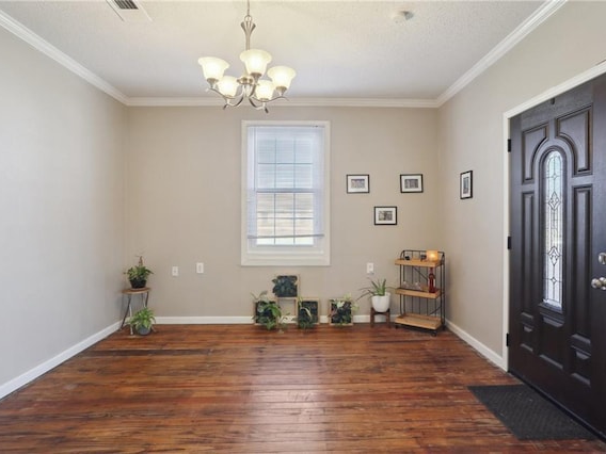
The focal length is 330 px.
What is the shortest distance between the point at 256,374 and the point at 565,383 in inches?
83.5

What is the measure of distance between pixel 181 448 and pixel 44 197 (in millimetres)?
2190

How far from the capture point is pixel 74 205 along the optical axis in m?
3.08

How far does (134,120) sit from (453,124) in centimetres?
359

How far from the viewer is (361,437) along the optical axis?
73.6 inches

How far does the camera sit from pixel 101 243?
11.5 ft

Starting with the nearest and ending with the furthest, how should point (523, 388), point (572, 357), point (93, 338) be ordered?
point (572, 357) < point (523, 388) < point (93, 338)

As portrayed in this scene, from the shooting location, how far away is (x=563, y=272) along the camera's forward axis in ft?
6.63

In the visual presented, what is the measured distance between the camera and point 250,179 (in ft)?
13.0

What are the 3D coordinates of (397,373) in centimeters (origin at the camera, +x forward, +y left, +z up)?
(260, -75, -116)

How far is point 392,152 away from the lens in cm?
390

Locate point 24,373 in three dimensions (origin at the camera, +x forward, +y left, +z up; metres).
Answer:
(2.56, 2.06, -1.08)

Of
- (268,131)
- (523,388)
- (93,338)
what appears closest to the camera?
(523,388)

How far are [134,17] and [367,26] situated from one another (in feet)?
5.26

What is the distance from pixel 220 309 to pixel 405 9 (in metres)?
3.42

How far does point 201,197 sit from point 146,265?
3.33 ft

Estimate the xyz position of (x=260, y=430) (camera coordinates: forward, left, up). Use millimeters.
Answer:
(1965, 244, -1191)

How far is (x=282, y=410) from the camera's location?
215 centimetres

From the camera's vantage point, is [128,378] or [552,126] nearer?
[552,126]

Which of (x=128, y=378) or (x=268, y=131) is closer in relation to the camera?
(x=128, y=378)

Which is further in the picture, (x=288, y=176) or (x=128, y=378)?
(x=288, y=176)

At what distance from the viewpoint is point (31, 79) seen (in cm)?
263

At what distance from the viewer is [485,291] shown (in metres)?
2.89
